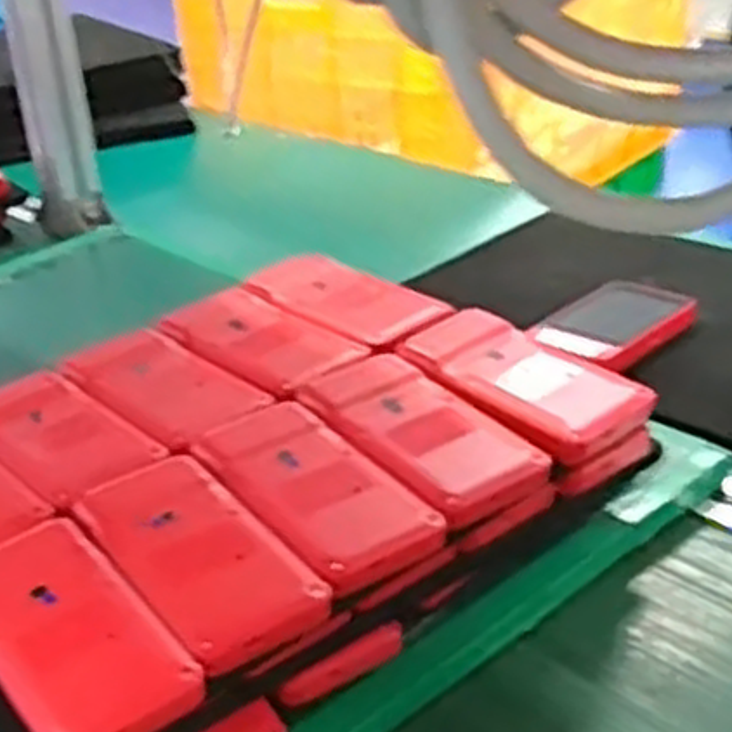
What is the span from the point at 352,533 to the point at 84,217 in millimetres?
696

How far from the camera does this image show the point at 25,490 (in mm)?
518

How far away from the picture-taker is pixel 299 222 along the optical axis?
1271 mm

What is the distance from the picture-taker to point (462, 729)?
20.28 inches

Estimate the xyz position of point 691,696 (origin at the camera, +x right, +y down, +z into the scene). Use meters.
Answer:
(0.149, 0.153, 0.539)

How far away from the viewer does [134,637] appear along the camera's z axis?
0.429 m

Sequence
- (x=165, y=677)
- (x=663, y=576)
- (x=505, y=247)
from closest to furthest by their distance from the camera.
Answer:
(x=165, y=677) < (x=663, y=576) < (x=505, y=247)

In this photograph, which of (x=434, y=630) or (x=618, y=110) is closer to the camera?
(x=618, y=110)

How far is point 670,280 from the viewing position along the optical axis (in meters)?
0.900

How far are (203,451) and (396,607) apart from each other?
115 millimetres

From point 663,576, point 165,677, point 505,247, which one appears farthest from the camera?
point 505,247

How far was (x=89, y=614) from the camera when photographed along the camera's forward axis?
1.451 ft

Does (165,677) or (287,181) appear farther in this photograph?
(287,181)

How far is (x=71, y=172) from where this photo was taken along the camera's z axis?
107.0 cm

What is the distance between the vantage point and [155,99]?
4.513 feet

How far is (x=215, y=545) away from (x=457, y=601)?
0.464ft

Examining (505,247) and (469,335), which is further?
(505,247)

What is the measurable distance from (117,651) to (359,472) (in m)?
0.145

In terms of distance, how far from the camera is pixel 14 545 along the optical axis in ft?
1.579

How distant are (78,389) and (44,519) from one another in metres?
0.121

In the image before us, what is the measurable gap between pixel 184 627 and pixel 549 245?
0.622 metres

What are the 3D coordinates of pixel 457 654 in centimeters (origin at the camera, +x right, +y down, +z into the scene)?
(4.3, 13.6, 54.2)

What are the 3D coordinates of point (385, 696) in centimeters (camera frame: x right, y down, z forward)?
(0.9, 14.8, 51.3)
